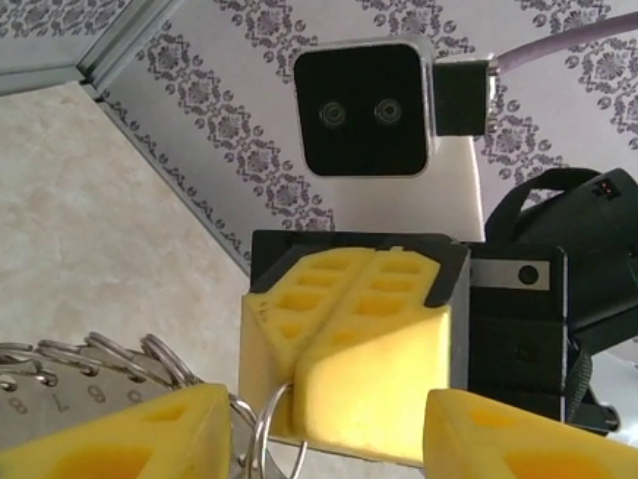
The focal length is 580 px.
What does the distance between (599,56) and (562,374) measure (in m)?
0.567

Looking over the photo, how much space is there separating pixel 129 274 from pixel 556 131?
50.0cm

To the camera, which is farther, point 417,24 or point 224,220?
point 224,220

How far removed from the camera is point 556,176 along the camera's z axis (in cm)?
26.1

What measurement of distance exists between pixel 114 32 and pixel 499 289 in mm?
687

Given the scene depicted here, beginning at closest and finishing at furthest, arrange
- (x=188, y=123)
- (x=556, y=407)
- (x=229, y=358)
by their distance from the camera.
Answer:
(x=556, y=407)
(x=229, y=358)
(x=188, y=123)

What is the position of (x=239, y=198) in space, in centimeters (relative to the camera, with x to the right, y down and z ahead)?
(-10.9, -5.7, 79.3)

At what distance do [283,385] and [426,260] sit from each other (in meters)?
0.059

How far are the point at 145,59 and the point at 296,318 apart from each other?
71.2 centimetres

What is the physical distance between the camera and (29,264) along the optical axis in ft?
1.590

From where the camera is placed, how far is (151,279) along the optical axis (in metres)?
0.587

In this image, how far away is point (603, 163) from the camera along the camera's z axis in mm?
663

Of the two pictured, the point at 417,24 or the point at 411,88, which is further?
the point at 417,24

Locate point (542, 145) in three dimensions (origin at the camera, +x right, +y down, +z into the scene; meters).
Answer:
(0.264, -0.111, 0.673)

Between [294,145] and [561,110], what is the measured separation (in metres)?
0.326

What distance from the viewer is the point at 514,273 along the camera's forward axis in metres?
0.178

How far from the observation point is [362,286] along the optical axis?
0.456 feet

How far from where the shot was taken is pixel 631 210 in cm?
22.5

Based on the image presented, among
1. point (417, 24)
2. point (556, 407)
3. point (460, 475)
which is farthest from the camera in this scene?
point (417, 24)

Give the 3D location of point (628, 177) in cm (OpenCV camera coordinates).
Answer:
(12.7, -2.5, 23.3)

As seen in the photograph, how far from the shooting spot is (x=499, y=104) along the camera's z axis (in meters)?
0.667

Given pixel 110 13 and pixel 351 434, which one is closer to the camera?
pixel 351 434

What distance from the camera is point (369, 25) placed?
0.670 meters
